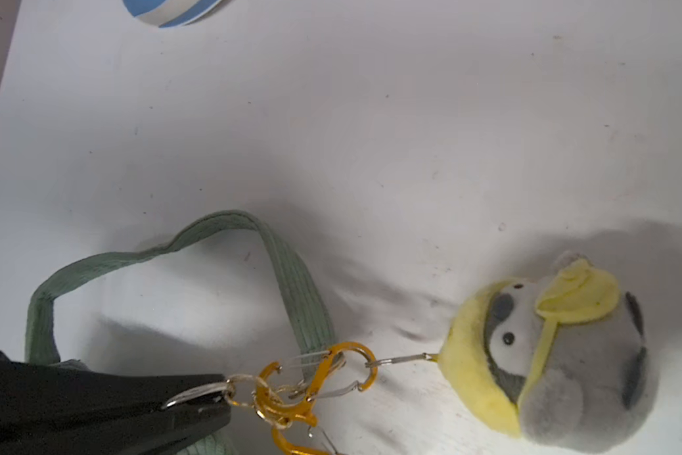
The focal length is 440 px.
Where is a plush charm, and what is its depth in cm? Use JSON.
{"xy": [546, 366], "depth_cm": 13.8}
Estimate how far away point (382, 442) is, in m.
0.233
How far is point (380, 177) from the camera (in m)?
0.248
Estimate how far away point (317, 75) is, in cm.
27.7
